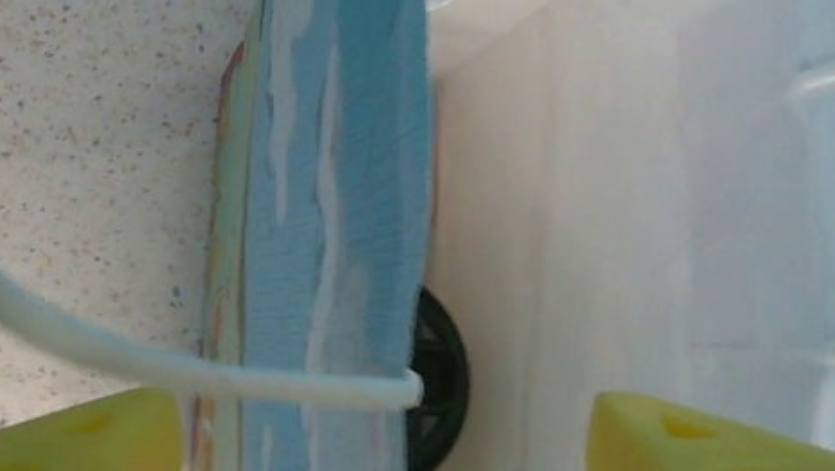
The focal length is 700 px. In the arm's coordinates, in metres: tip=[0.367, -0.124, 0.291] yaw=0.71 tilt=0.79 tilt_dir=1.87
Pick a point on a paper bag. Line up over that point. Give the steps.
Paper bag: at (338, 206)
Where the gripper would land: (370, 421)
Offset right in the image ≈ 0.010 m (as if seen from straight overhead; perspective puts the point's pixel left of the landing spot)
Offset up in the image ≈ 0.040 m
Image right, in the arm's axes = (cos(yaw), sin(yaw)) = (cos(0.71), sin(0.71)) = (0.758, 0.652)
Image up, in the arm's axes = (-sin(yaw), cos(yaw)) = (-0.652, 0.758)
Move = offset right × image right + offset up × image up = 0.010 × (0.758, 0.652) + 0.040 × (-0.652, 0.758) = (-0.019, 0.037) m
Goal = tip + move = (0.367, -0.124) + (-0.019, 0.037) = (0.348, -0.087) m
Length of the move = √((-0.019)² + 0.037²) = 0.042 m
Lined up already (within 0.02 m)? 0.042 ≥ 0.02, so no
